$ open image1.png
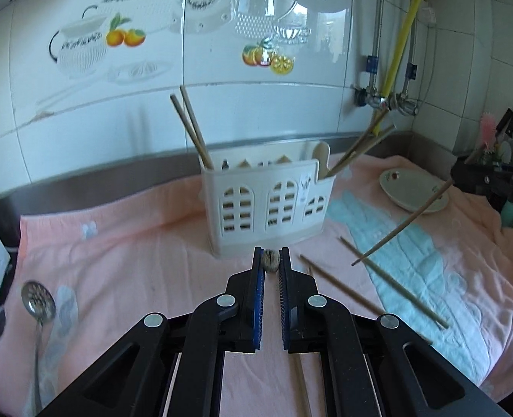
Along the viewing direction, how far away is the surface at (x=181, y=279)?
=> 30.4 centimetres
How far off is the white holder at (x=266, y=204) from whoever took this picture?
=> 30.9 centimetres
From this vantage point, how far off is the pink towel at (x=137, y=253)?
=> 33.1 centimetres
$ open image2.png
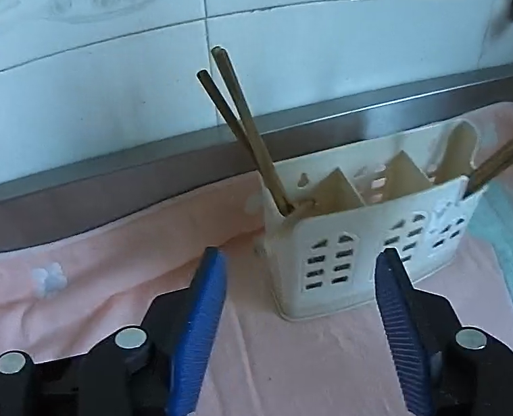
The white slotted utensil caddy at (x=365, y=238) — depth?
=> 29.9 centimetres
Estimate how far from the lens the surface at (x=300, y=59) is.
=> 36.7 centimetres
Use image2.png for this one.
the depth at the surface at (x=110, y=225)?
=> 38.8 centimetres
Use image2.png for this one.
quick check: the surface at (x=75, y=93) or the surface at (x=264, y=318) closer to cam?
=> The surface at (x=75, y=93)
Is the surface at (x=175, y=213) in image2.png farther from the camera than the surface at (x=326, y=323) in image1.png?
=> Yep
